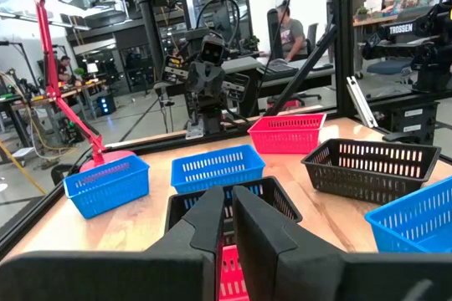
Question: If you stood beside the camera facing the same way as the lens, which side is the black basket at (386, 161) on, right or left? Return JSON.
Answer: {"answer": "right"}

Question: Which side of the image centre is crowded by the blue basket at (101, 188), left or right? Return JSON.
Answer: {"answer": "left"}

